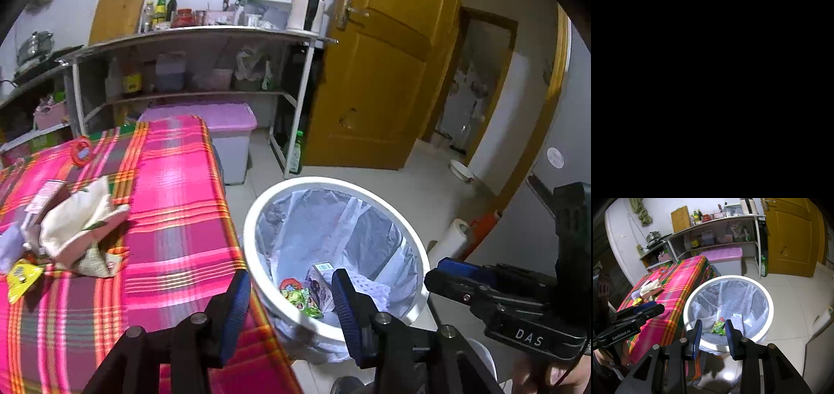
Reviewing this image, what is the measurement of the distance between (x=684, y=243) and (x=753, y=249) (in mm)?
1049

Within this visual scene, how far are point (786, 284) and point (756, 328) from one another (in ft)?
3.165

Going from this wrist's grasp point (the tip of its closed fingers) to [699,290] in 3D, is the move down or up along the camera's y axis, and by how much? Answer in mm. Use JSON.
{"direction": "up", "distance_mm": 66}

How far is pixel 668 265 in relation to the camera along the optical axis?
120.4cm

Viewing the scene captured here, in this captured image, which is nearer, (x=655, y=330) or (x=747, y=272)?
(x=655, y=330)

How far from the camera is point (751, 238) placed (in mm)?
933

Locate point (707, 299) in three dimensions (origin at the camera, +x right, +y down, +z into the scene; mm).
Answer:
(-20, 2, 338)

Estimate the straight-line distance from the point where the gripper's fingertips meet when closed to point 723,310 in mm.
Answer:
257

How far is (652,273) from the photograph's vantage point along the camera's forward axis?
576mm

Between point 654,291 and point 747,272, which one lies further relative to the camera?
point 747,272

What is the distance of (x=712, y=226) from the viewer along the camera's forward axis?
98.4 cm

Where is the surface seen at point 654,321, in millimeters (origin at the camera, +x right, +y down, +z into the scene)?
(-166, 62, 218)

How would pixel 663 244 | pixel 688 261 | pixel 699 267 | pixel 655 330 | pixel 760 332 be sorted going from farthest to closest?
1. pixel 663 244
2. pixel 688 261
3. pixel 699 267
4. pixel 655 330
5. pixel 760 332

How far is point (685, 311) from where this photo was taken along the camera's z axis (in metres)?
0.251

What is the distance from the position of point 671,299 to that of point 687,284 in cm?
7.4

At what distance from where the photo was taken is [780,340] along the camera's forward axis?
1.606 feet

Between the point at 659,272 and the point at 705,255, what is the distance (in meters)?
0.757

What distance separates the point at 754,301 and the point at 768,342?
446 mm

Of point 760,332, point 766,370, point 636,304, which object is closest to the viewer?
point 766,370

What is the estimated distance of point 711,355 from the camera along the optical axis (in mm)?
566

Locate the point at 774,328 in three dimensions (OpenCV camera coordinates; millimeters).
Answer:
(469, 222, 570)

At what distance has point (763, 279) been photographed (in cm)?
96.4

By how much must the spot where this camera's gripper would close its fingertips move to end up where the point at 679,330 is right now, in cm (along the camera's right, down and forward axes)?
(-9.0, 4.6, 9.4)

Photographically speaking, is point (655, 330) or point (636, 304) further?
point (636, 304)

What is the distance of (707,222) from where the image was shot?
65.5 cm

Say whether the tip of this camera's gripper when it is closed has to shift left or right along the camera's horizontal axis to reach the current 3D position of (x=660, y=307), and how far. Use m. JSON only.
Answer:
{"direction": "left", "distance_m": 0.096}

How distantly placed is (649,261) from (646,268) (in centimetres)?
13.8
